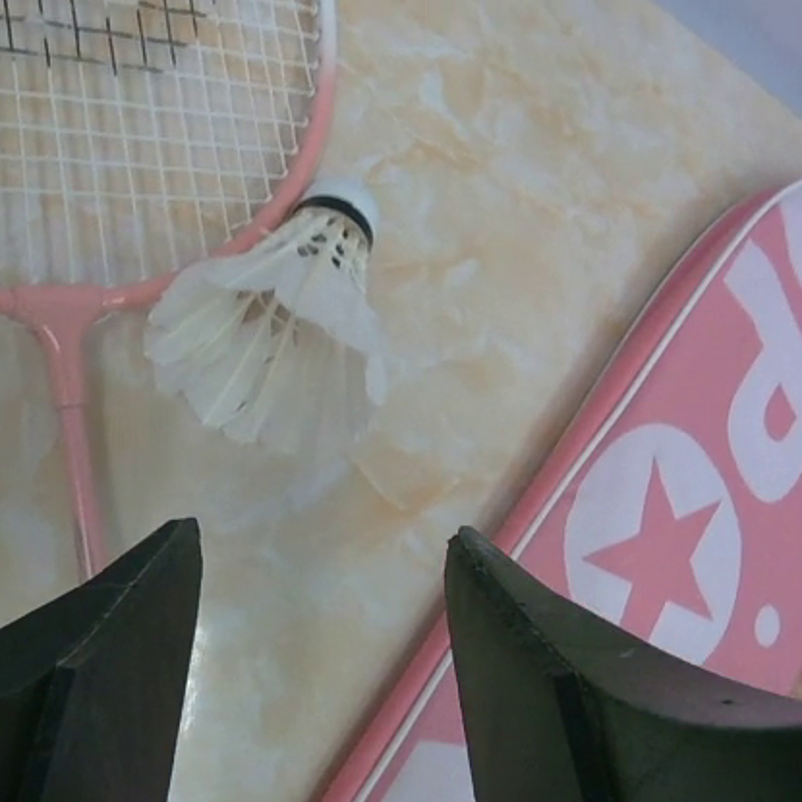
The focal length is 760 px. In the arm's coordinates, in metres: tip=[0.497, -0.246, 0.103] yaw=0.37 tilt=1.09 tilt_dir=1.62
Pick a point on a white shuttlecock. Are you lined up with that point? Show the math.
White shuttlecock: pixel (267, 337)
Where the gripper would land if it went straight down: (179, 547)
Gap right in the image ≈ 0.026 m
Gap up in the image ≈ 0.065 m
Image right, in the arm's axes = (cos(yaw), sin(yaw)) = (cos(0.37), sin(0.37)) = (0.932, 0.362)
Image up, in the arm's axes = (-sin(yaw), cos(yaw)) = (-0.362, 0.932)
Move = gap right * image right + gap up * image up = 0.026 * (0.932, 0.362) + 0.065 * (-0.362, 0.932) = (0.001, 0.070) m
Goal = tip + move = (0.497, -0.246) + (0.001, 0.070) = (0.498, -0.176) m
Distance to move = sqrt(0.001^2 + 0.070^2) = 0.070 m
Lined up (within 0.02 m)? 0.070 >= 0.02, so no
